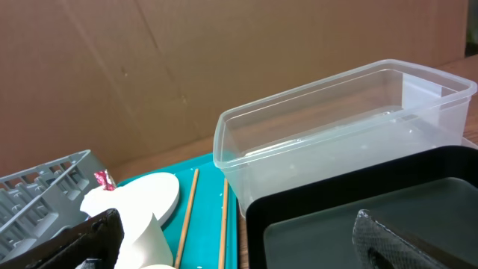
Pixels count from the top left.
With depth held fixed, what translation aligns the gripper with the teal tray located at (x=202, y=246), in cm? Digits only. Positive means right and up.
(-4.8, -20.3)
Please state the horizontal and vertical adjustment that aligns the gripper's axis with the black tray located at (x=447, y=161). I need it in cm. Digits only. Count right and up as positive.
(24.8, -7.8)
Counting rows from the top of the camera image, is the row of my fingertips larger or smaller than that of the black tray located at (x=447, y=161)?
larger
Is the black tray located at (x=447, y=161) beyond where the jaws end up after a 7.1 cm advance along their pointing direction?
yes
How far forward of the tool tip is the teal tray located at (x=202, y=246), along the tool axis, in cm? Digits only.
16.1
